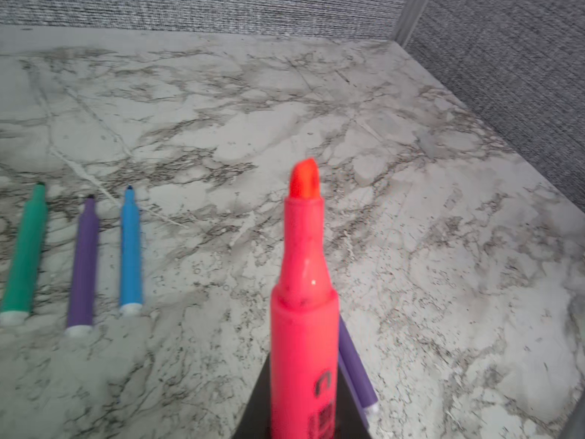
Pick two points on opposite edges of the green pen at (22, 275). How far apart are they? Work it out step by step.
Physical span ≈ 11.5 cm
Edge pixels: (11, 325), (44, 186)
Span in the image = √((44 − 11)² + (325 − 186)²) = 143 px
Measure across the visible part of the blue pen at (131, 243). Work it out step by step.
Physical span ≈ 11.9 cm
Edge pixels: (131, 186), (131, 315)
Span in the image = 315 − 186 = 129 px
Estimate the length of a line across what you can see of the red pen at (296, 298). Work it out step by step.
Physical span ≈ 1.4 cm
Edge pixels: (271, 298), (338, 299)
Span in the image = √((338 − 271)² + (299 − 298)²) = 67 px
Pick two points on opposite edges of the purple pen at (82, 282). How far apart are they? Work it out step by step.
Physical span ≈ 11.7 cm
Edge pixels: (78, 336), (91, 195)
Span in the image = √((91 − 78)² + (336 − 195)²) = 142 px
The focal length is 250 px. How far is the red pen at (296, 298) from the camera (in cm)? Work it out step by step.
Depth = focal length × physical span / span in the image = 250 × 1.4 / 67 = 5.2 cm
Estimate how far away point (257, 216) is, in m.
0.279
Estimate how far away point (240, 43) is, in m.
0.471
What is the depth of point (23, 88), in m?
0.290
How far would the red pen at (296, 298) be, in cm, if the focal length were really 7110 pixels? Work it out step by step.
Depth = focal length × physical span / span in the image = 7110 × 1.4 / 67 = 148.6 cm
